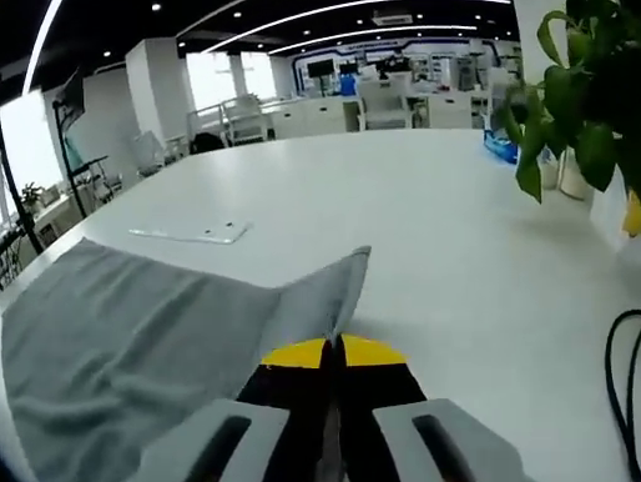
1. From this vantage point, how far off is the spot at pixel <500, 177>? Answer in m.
0.353 m.
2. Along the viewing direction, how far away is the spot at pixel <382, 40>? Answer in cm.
507.8 cm.
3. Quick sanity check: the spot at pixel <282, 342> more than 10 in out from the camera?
No.
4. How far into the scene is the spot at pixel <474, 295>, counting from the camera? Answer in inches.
7.4 in.
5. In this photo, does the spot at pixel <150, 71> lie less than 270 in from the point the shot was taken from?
Yes.
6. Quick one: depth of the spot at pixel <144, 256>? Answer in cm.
33.4 cm.
